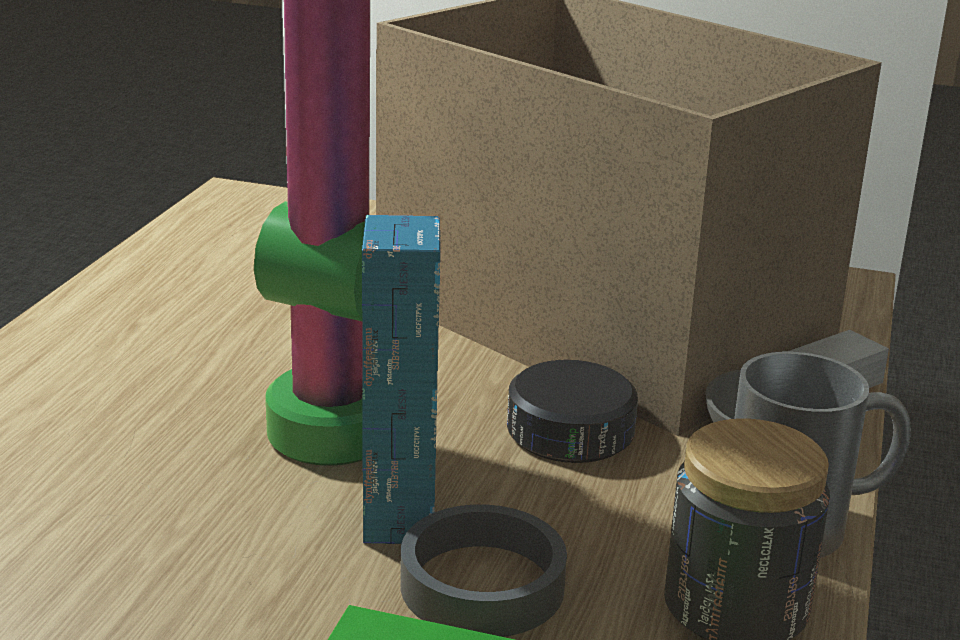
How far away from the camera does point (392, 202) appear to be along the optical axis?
1.08 m

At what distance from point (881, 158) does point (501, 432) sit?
0.61 m

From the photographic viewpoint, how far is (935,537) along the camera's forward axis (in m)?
2.06

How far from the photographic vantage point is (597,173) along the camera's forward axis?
928mm

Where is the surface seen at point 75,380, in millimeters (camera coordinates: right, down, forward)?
(-282, 42, 989)

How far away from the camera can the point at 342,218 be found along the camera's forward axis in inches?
33.21

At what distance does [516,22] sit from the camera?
1139 millimetres

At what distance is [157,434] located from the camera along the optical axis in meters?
0.93

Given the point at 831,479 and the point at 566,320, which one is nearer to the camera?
the point at 831,479

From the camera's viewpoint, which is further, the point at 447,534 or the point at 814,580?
the point at 447,534

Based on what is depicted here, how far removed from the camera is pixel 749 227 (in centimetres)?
92.5

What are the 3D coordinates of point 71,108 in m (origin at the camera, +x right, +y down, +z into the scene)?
(-1.079, -0.559, 3.744)

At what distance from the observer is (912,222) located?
319.8 cm

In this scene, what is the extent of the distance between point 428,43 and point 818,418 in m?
0.40

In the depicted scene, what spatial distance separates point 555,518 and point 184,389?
11.43 inches

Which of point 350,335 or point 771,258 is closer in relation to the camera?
point 350,335

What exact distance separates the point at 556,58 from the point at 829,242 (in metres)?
0.30
